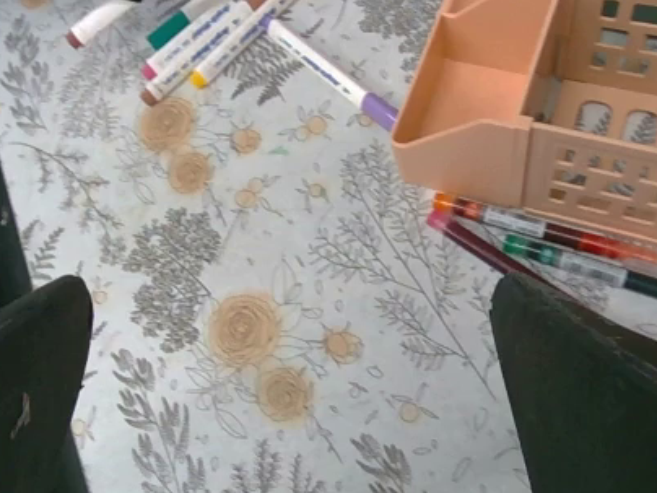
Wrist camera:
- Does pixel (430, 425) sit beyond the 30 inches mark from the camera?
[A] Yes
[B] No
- B
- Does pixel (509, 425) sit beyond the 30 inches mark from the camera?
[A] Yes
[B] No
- B
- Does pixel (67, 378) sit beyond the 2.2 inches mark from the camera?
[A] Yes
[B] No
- A
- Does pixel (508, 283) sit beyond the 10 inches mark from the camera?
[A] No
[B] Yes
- A
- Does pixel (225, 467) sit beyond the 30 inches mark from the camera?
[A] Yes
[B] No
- B
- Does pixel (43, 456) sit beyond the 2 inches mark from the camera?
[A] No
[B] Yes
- B
